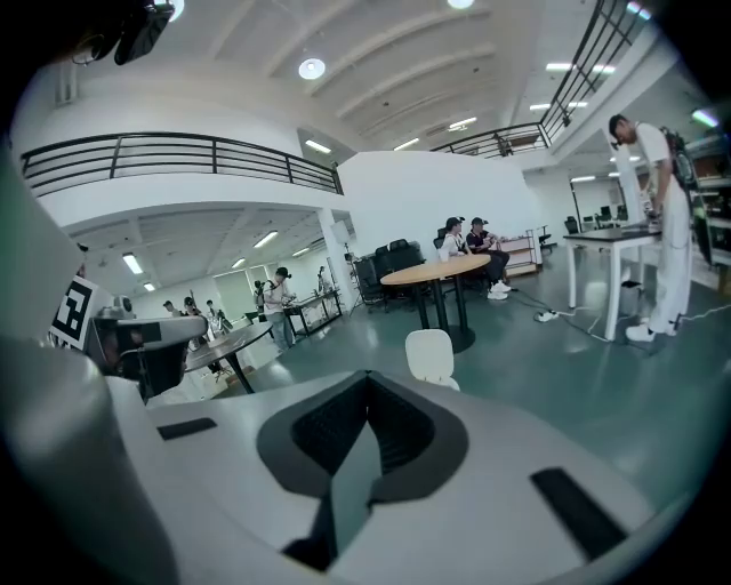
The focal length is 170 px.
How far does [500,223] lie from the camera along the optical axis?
8.530 feet

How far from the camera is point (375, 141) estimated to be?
19.588 feet

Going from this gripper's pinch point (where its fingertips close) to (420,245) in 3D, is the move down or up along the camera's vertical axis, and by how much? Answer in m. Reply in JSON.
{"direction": "up", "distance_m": 0.978}

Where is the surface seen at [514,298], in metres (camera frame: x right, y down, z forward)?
(1.899, 0.119, 1.819)

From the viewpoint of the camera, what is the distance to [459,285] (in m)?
1.523

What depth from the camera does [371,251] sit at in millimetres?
4119

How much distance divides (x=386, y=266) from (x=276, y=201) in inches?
89.18

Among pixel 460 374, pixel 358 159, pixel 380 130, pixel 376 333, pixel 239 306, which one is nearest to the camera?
pixel 460 374

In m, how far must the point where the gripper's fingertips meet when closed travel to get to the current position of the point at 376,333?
2.188

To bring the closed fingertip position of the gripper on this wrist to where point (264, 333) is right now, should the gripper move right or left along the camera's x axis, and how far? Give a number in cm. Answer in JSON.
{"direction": "left", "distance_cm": 63.7}

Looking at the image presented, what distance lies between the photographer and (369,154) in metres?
3.468

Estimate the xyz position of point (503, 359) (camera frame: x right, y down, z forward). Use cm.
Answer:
(101.7, 52.1, 103.8)

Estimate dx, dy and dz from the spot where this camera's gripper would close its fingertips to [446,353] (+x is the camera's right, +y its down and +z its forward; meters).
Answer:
(0.317, 0.198, 0.510)

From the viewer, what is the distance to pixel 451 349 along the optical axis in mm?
603

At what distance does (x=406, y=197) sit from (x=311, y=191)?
1.974 metres

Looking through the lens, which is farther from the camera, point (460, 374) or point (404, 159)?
point (404, 159)

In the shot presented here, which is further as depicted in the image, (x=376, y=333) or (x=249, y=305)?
(x=249, y=305)

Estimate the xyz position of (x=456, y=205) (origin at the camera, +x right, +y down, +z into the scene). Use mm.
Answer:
(1719, -1622, 2904)

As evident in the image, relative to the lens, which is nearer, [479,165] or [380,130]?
[479,165]

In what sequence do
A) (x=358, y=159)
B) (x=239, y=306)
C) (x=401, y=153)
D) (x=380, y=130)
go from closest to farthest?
(x=401, y=153) → (x=358, y=159) → (x=380, y=130) → (x=239, y=306)

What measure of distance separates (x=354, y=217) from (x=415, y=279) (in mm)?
3534

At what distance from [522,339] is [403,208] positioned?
320.2cm

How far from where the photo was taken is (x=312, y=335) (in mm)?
2814

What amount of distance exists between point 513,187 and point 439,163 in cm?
149.4

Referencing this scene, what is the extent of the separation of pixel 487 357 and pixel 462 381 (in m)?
0.318

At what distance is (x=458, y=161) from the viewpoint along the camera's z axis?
2643mm

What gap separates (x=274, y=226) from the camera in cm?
401.0
